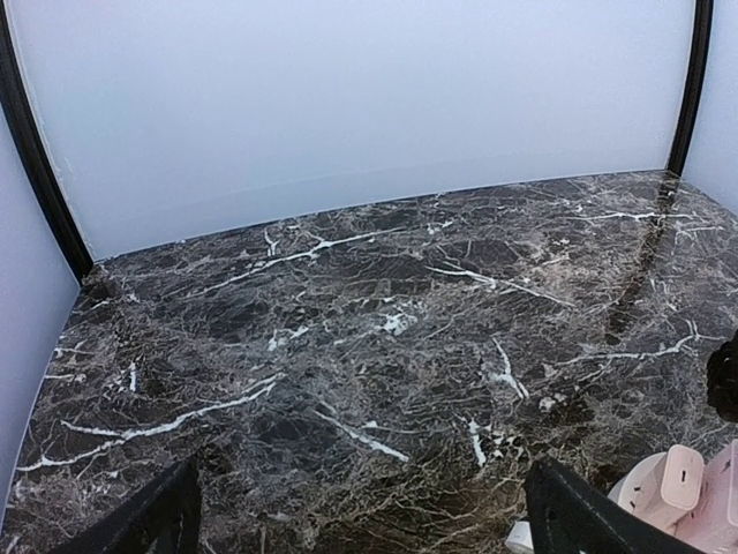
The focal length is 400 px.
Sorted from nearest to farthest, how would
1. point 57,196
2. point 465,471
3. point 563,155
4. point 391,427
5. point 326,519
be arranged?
1. point 326,519
2. point 465,471
3. point 391,427
4. point 57,196
5. point 563,155

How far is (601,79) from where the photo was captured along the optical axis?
543mm

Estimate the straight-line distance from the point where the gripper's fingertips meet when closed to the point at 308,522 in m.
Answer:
0.183

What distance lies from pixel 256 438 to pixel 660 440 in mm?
332

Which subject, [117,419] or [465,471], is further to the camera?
[117,419]

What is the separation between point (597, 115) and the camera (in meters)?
0.584

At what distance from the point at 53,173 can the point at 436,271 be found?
0.559 metres

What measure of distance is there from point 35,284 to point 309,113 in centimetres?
45.2

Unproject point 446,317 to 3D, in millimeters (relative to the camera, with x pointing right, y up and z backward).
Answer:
(85, -39, -379)

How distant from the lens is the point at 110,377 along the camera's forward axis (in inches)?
13.39

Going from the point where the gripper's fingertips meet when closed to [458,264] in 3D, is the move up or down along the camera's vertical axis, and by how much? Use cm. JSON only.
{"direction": "up", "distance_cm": 6.9}

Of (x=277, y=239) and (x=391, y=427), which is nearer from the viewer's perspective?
(x=391, y=427)

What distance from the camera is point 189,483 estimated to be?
8.5 cm

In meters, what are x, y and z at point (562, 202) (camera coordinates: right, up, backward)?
(0.310, 0.116, -0.544)

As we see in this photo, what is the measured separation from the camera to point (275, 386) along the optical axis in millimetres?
329

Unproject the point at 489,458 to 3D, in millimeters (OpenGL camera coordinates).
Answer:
(95, -132, -259)

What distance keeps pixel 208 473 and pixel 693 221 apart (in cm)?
75.0

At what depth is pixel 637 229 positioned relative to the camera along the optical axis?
18.86 inches

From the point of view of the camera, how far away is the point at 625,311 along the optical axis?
1.173 feet

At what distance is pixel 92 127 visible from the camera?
17.10 inches

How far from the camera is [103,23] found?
14.09 inches

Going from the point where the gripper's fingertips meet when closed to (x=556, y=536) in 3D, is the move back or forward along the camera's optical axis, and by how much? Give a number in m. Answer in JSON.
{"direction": "back", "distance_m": 0.018}

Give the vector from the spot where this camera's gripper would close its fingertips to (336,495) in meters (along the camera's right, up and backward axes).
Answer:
(-0.019, -0.098, -0.156)

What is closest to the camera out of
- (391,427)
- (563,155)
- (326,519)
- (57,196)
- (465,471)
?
(326,519)

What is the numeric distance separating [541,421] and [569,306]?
14.9cm

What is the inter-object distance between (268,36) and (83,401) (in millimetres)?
470

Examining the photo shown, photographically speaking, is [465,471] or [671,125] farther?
[671,125]
